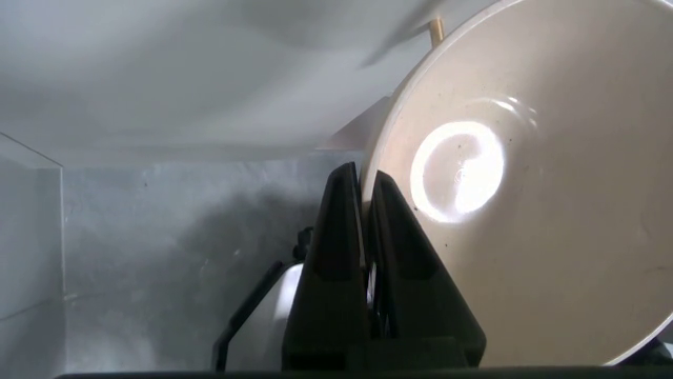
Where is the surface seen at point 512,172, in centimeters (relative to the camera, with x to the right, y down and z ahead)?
(9.5, -1.2, 18.6)

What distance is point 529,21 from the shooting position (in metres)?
0.136

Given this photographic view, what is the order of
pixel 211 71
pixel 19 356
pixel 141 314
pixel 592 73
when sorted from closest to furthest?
pixel 592 73 → pixel 211 71 → pixel 19 356 → pixel 141 314

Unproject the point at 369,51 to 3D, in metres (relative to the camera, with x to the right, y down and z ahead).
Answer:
(0.028, -0.121, 0.289)

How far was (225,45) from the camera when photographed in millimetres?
250

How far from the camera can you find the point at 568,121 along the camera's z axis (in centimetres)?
17.1

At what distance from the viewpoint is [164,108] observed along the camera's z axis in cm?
35.3

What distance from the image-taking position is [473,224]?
0.188m

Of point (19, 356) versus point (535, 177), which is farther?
point (19, 356)

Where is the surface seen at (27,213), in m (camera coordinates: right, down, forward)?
(-0.452, 0.027, 0.498)

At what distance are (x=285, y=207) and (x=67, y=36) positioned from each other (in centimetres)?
58.4

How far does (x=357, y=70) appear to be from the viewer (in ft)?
1.060

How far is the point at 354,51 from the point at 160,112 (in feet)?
0.707

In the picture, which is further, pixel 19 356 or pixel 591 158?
pixel 19 356

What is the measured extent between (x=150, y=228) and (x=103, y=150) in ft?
0.771

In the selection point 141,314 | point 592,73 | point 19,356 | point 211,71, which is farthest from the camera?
point 141,314

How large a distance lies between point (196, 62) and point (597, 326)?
30.2cm

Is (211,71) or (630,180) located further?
(211,71)

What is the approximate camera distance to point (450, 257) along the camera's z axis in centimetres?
18.3

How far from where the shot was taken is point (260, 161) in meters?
0.699

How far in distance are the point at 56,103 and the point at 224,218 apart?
43.9 cm

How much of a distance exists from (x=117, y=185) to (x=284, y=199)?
0.328m

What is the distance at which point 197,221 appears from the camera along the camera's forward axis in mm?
703
